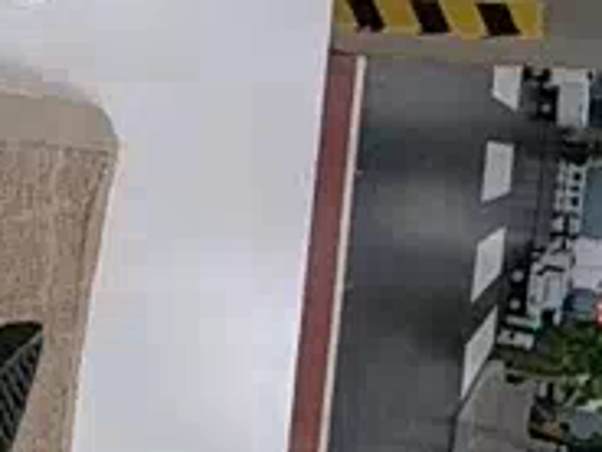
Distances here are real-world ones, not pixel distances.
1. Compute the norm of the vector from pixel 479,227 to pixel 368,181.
328 centimetres
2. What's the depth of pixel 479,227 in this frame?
644 centimetres
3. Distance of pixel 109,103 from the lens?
28 centimetres
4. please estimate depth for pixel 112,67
28 centimetres
